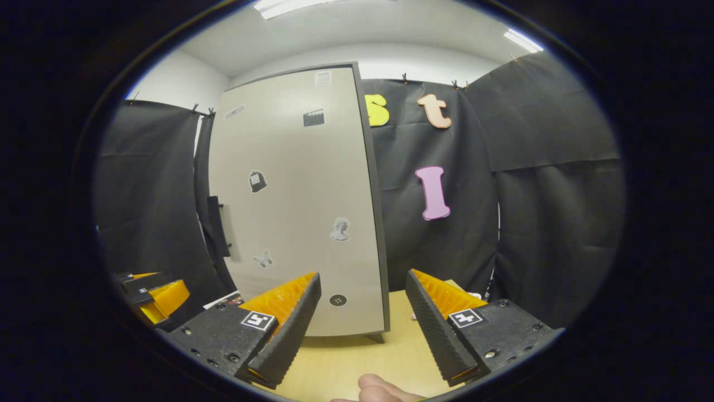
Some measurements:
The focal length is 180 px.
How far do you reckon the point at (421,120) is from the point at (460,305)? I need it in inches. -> around 41.5 inches
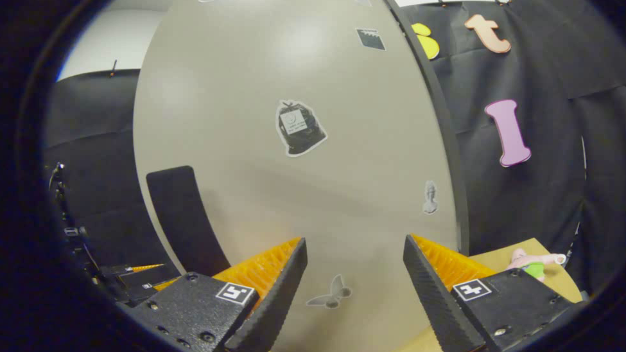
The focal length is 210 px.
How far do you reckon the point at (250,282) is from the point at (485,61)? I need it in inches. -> around 40.9 inches
